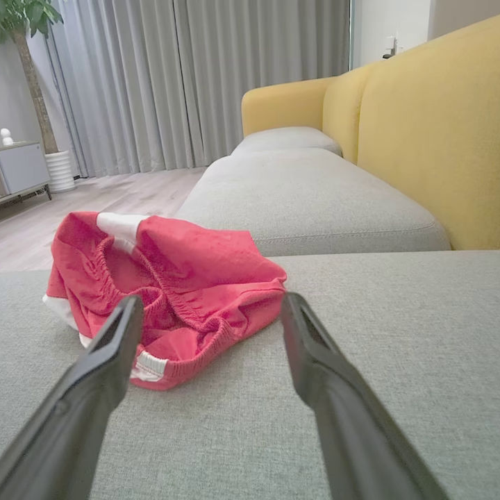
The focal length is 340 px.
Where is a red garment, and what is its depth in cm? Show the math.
Location: (205, 282)
Endpoints: (48, 284), (270, 322)
Size in pixels = sqrt((270 - 48)^2 + (322 - 284)^2) = 225 px
Physical size ≈ 19.6 cm
Depth = focal length * physical size / size in pixels = 340 * 19.6 / 225 = 29.6 cm
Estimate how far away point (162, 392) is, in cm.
24.3
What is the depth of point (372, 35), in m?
2.29
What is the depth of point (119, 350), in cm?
8.4
